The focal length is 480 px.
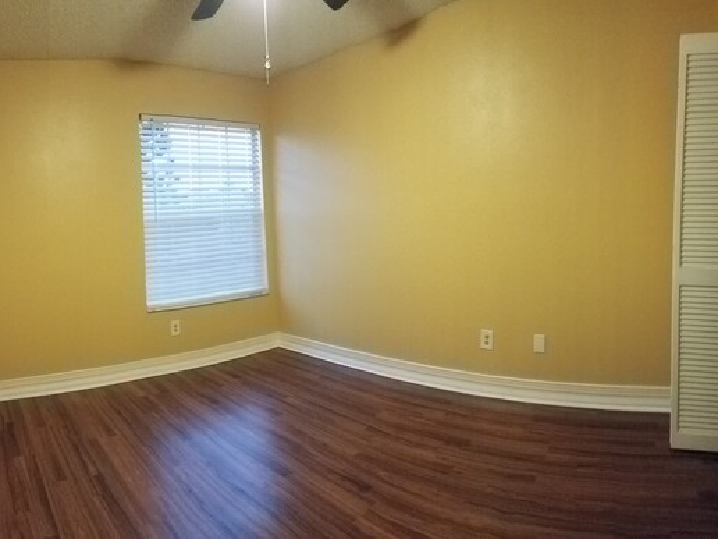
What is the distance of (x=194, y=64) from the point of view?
378 centimetres

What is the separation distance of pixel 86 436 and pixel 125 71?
2623 millimetres

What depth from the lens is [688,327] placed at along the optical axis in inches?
93.2

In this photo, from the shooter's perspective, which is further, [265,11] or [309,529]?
[265,11]

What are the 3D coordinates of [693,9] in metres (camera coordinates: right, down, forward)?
(1.75, -1.37, 2.58)

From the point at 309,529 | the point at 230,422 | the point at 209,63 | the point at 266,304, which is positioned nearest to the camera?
the point at 309,529

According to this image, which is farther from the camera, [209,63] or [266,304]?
[266,304]

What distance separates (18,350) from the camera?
330 centimetres

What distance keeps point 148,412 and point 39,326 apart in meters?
1.17

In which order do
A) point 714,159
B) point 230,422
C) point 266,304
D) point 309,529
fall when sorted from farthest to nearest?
point 266,304 > point 230,422 > point 714,159 > point 309,529

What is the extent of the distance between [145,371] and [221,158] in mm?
1884

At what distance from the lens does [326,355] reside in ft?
13.4

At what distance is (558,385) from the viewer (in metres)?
2.95

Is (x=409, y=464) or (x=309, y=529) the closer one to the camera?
(x=309, y=529)

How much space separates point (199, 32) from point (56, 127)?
1.26 metres

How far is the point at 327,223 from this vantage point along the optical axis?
3.99 meters

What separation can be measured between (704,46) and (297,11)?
7.21ft

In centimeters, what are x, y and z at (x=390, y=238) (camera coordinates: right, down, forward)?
(23, -23, 356)

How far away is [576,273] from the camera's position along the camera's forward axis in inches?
113

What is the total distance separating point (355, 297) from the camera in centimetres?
384

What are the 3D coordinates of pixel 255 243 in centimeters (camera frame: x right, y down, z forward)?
(-97, -25, 439)

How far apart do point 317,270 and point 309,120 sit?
50.5 inches

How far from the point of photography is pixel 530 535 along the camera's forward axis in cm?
177
